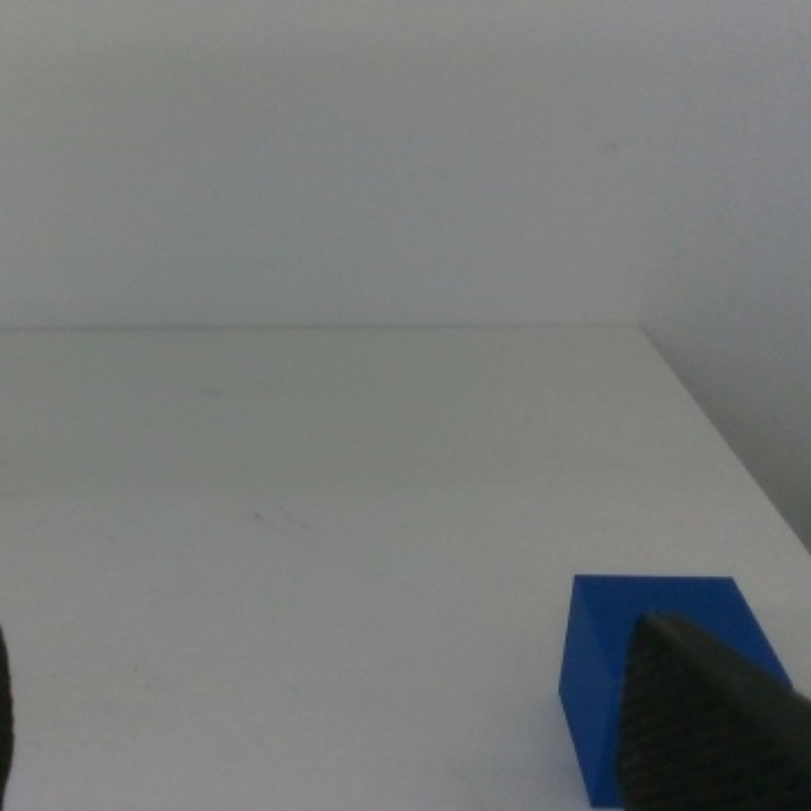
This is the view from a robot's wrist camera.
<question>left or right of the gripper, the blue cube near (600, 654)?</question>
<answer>right</answer>
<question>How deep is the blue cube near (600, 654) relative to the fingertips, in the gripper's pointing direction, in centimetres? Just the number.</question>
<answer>15.8</answer>
